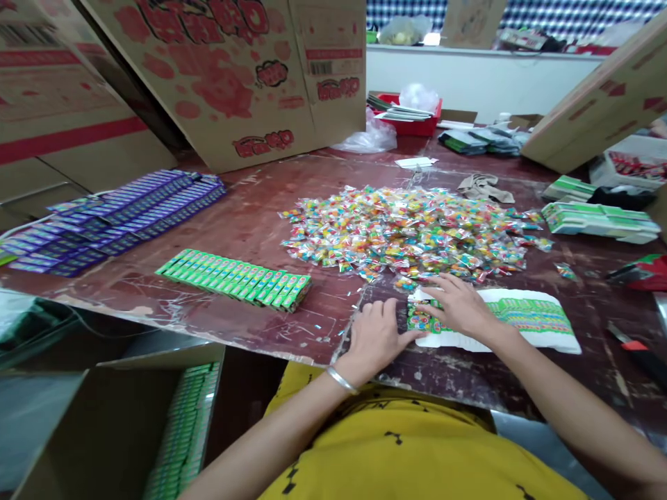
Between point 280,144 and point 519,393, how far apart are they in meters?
1.173

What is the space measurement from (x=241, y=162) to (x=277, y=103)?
29.9 centimetres

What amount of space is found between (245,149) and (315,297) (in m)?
0.801

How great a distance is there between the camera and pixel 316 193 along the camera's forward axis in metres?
0.752

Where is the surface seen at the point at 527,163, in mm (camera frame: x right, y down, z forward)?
(869, -520, 820)

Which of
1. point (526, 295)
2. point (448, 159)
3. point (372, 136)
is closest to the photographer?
point (526, 295)

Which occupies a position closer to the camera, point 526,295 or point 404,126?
point 526,295

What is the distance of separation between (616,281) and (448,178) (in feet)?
2.087

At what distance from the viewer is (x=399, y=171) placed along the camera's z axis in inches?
32.91

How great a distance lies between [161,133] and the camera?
1.145m

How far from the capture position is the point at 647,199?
0.503 meters

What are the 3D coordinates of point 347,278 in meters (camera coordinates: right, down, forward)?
(0.035, 0.084, 0.492)

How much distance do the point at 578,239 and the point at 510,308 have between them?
41.5cm

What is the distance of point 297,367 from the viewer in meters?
0.496

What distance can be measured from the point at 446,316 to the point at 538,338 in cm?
19.0

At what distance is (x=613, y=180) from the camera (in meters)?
0.547

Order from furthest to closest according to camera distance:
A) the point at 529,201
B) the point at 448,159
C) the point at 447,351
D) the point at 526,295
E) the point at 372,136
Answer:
1. the point at 372,136
2. the point at 448,159
3. the point at 529,201
4. the point at 526,295
5. the point at 447,351

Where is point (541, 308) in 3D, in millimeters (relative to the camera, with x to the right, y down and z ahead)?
(410, 156, 358)

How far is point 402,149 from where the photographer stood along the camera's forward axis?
101.4cm

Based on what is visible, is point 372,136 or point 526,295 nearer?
point 526,295

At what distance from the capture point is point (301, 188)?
79.7 cm

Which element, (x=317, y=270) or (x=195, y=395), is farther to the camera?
(x=195, y=395)

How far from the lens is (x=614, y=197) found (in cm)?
52.0
